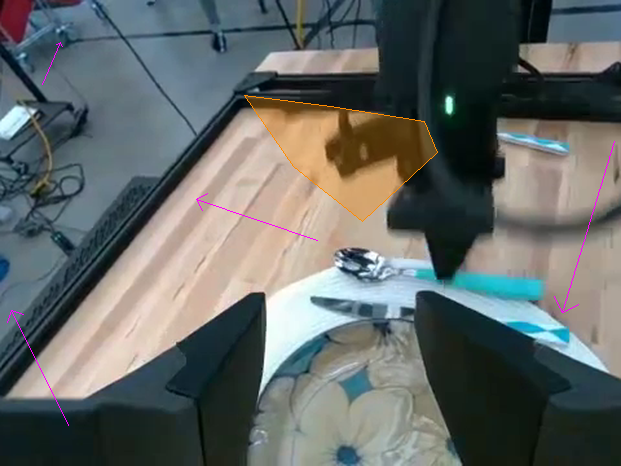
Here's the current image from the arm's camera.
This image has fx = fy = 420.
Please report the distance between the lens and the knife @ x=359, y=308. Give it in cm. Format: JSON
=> {"value_cm": 41.1}
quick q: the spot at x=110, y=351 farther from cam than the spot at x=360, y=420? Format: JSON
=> {"value": true}
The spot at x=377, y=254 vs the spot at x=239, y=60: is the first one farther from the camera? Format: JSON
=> {"value": false}
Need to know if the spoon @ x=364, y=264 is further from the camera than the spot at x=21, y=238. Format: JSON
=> {"value": false}
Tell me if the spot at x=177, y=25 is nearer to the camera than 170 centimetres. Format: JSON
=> {"value": false}
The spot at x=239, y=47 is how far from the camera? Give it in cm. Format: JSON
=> {"value_cm": 296.6}
